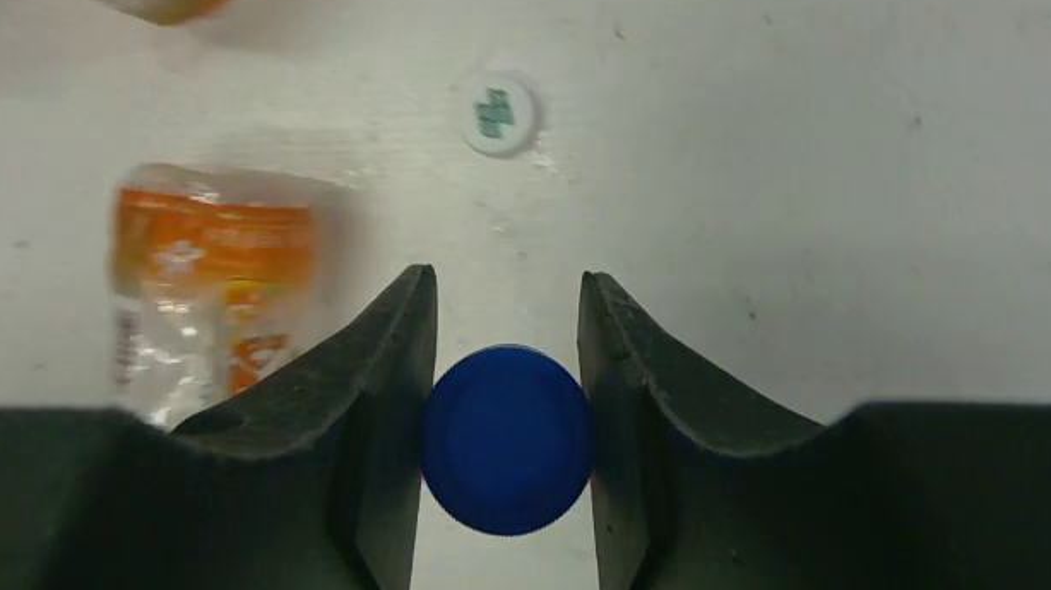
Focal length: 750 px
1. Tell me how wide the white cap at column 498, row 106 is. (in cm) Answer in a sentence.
The estimated width of the white cap at column 498, row 106 is 2.9 centimeters.
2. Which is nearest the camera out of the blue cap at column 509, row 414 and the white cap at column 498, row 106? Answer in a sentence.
Depth-wise, of the blue cap at column 509, row 414 and the white cap at column 498, row 106, the nearer is the blue cap.
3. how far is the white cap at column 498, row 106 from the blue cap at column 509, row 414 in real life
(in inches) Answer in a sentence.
The Euclidean distance from the blue cap at column 509, row 414 to the white cap at column 498, row 106 measures 6.7 inches.
